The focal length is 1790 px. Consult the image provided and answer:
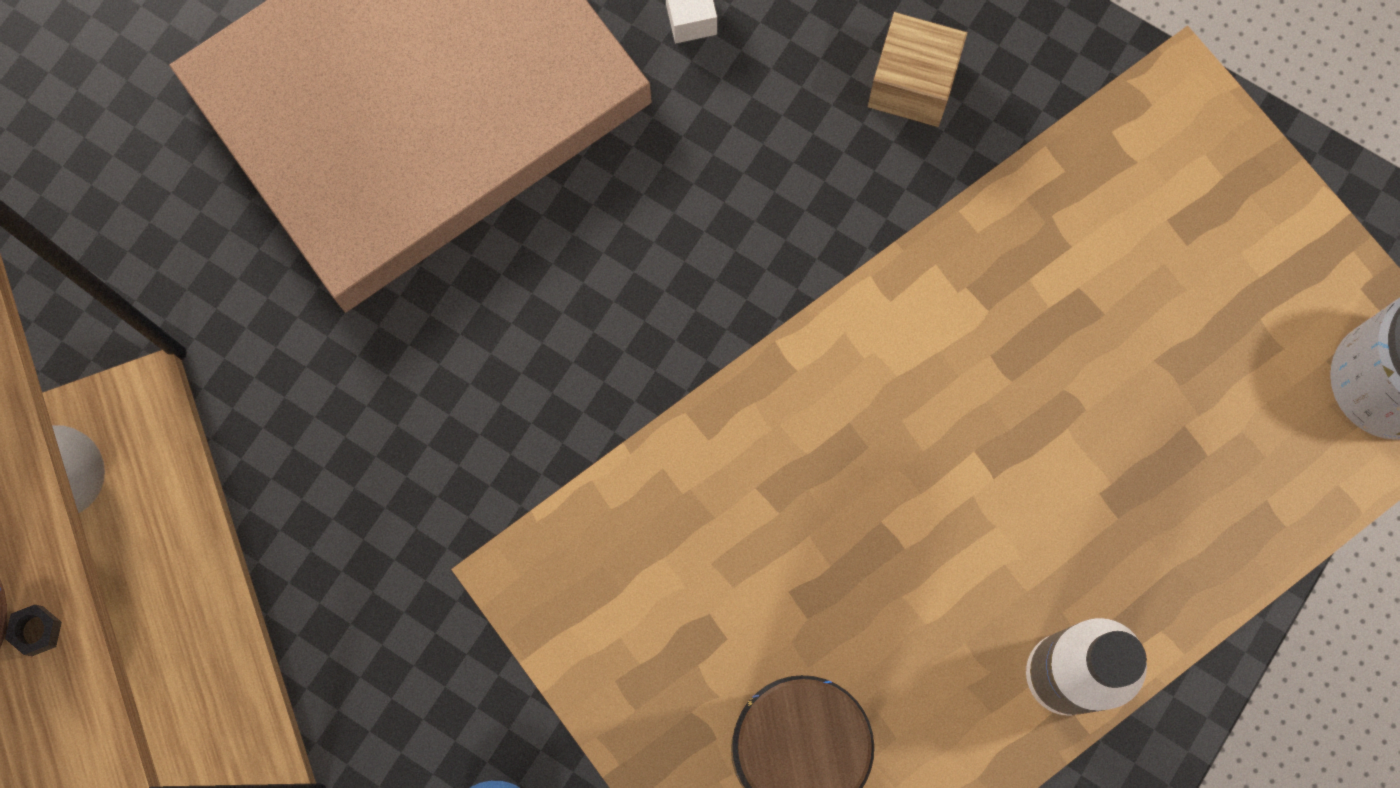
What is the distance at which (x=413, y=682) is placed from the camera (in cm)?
111.0

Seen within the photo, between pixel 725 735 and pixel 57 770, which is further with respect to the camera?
pixel 725 735

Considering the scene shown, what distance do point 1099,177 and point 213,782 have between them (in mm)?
677

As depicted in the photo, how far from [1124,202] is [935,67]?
0.15 metres

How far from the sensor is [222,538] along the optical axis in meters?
1.11

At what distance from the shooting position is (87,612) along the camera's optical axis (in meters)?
0.79

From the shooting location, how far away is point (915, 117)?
117.7 centimetres

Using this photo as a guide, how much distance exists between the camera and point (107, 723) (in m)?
0.78

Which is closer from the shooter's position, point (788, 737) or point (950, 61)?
point (788, 737)

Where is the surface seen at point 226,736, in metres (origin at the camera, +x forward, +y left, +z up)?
(1.087, 0.288, -0.208)

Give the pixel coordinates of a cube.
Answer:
(916,69)

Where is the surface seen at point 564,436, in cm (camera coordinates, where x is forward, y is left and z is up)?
(114.1, 8.6, -2.7)

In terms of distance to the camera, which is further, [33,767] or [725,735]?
[725,735]

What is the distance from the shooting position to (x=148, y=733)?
108.8 centimetres

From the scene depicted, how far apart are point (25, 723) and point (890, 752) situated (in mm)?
524

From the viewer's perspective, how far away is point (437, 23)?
116.1 centimetres

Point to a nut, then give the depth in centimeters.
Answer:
[20,623], 78.4 centimeters

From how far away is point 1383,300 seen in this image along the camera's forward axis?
115.3cm

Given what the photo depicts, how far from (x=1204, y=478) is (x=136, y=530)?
2.198ft
